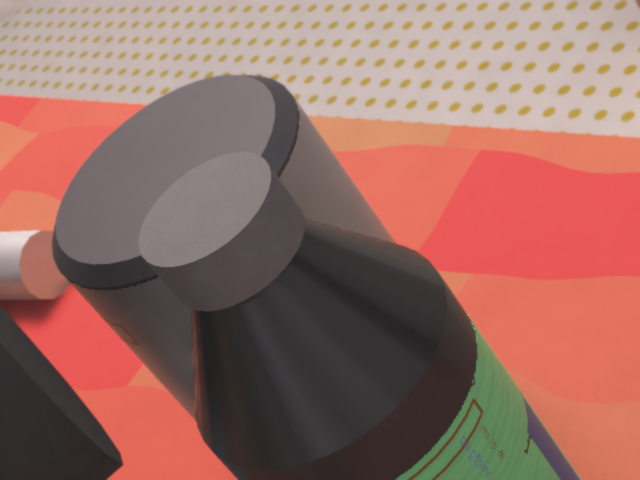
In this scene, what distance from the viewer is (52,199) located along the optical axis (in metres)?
0.633

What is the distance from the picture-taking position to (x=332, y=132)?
1.829ft

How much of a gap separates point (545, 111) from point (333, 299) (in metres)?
1.499

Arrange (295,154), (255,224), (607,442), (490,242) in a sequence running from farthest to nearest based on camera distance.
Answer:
1. (490,242)
2. (607,442)
3. (295,154)
4. (255,224)

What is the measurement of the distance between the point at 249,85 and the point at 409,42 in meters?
1.655

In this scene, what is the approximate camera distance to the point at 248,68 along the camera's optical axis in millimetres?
2195

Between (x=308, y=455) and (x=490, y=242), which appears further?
(x=490, y=242)

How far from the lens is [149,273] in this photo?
352 mm

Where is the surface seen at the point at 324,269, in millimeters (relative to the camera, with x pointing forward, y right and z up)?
(288, 1, -6)

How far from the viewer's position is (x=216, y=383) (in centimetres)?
29.5

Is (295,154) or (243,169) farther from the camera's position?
(295,154)

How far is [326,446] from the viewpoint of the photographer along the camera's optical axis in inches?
11.30

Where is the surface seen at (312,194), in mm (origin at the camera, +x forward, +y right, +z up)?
(364, -2, 11)

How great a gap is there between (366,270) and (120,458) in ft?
0.292

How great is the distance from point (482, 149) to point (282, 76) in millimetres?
1641

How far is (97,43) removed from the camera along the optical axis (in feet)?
8.284

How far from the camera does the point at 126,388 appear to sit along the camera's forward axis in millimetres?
513
